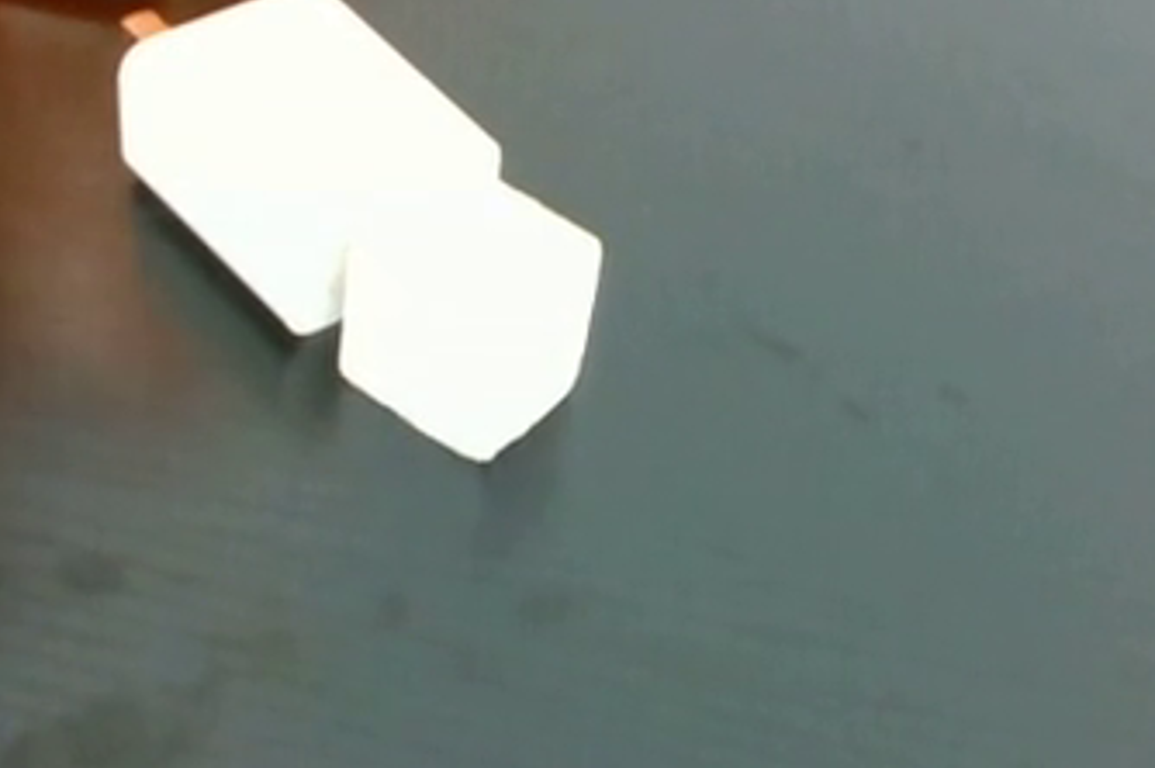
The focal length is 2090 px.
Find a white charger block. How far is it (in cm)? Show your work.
Position in the image: (278, 126)
Opposite edges: (196, 230), (385, 41)
Size in pixels = sqrt((385 - 196)^2 + (230 - 41)^2) = 267 px
True size: about 4.7 cm
Distance from the camera = focal length * true size / size in pixels = 2090 * 4.7 / 267 = 36.8 cm
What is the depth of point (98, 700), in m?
0.312
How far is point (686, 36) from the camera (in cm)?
43.8
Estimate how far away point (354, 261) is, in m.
0.341
